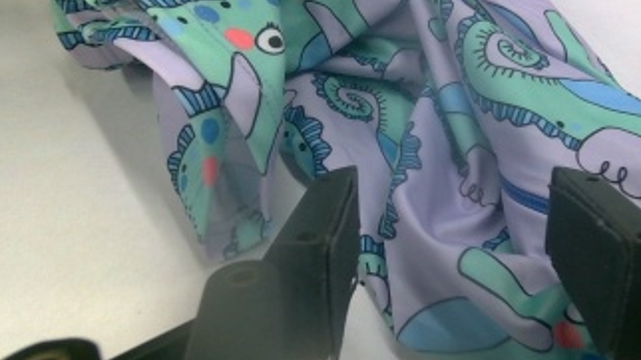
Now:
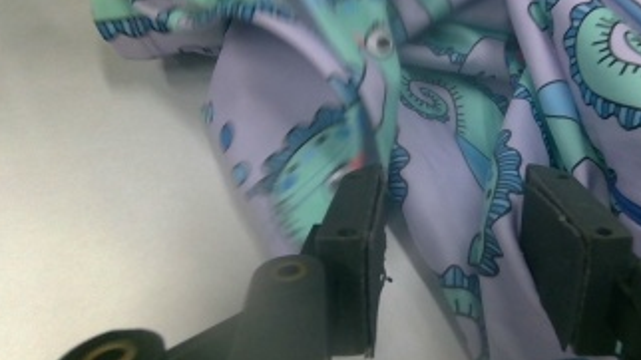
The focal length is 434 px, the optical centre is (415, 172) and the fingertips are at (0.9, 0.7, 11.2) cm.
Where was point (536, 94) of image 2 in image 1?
[438, 94]
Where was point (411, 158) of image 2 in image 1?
[332, 150]
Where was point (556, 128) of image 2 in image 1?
[454, 121]
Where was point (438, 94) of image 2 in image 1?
[365, 98]
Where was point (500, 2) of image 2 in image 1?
[410, 19]
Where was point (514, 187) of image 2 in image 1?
[411, 165]
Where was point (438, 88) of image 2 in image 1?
[365, 93]
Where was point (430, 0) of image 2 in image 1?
[349, 18]
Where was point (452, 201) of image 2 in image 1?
[367, 183]
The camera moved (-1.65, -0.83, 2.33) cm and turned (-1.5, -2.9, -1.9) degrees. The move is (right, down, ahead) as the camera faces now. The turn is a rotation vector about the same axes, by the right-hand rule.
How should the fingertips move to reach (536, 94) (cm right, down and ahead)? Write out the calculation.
In image 1: (438, 94)
Lens distortion: small
With the camera's turn undone = (438, 94) rotated by (1.5, 2.9, 1.9) degrees = (463, 83)
Shift in x = 463 − 536 = -73 px
Pixels from centre = 463 − 415 = 48 px
Depth = (focal length × move right − pixels from centre × move ahead) ÷ shift = (434 × (-1.65) − 48 × 2.33) ÷ (-73) = (-716.1 − 111.84) ÷ (-73) = -827.94 ÷ (-73) = 11.3 cm
Right of the camera = (x − centre x) × depth ÷ focal length = (536 − 415) × 11.3 ÷ 434 = 3.2 cm
Down from the camera = (y − centre y) × depth ÷ focal length = (94 − 172) × 11.3 ÷ 434 = -2.0 cm
Offset = (right, down, depth) − fingertips = (3.2, -2.0, 11.3) − (0.9, 0.7, 11.2) = (2.3, -2.7, 0.1) cm
Between the fingers? no
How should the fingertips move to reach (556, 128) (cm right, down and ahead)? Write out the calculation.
In image 1: (454, 121)
Lens distortion: small
With the camera's turn undone = (454, 121) rotated by (1.5, 2.9, 1.9) degrees = (478, 111)
Shift in x = 478 − 556 = -78 px
Pixels from centre = 478 − 415 = 63 px
Depth = (focal length × move right − pixels from centre × move ahead) ÷ shift = (434 × (-1.65) − 63 × 2.33) ÷ (-78) = (-716.1 − 146.79) ÷ (-78) = -862.89 ÷ (-78) = 11.1 cm
Right of the camera = (x − centre x) × depth ÷ focal length = (556 − 415) × 11.1 ÷ 434 = 3.6 cm
Down from the camera = (y − centre y) × depth ÷ focal length = (128 − 172) × 11.1 ÷ 434 = -1.1 cm
Offset = (right, down, depth) − fingertips = (3.6, -1.1, 11.1) − (0.9, 0.7, 11.2) = (2.7, -1.8, -0.1) cm
Between the fingers? maybe
